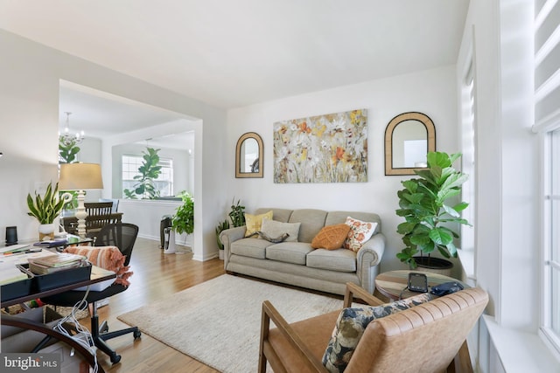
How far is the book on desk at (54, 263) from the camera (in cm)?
129.9
